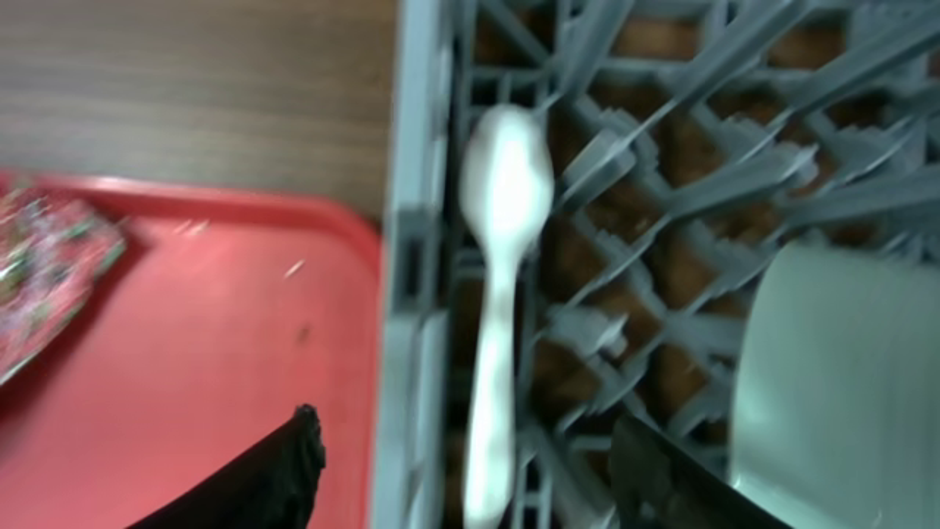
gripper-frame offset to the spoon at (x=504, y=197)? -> 1.1 centimetres to the right, 2.9 centimetres up, 6.8 centimetres forward
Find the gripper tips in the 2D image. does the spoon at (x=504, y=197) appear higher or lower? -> Higher
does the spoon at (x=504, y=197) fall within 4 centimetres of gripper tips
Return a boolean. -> False
